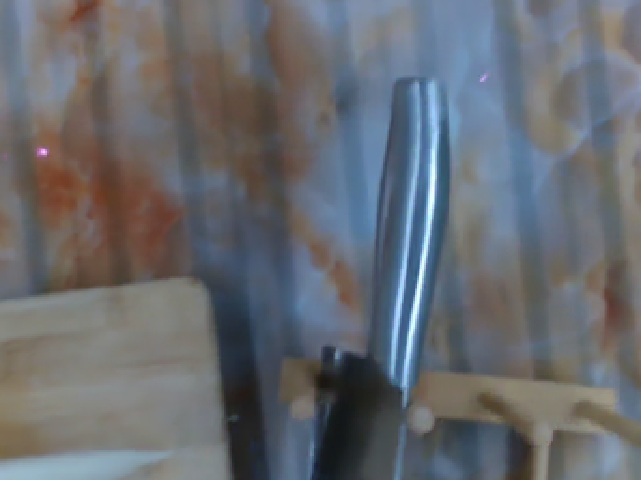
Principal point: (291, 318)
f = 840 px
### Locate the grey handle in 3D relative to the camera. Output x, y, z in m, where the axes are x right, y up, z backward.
(0.047, 0.051, -0.322)

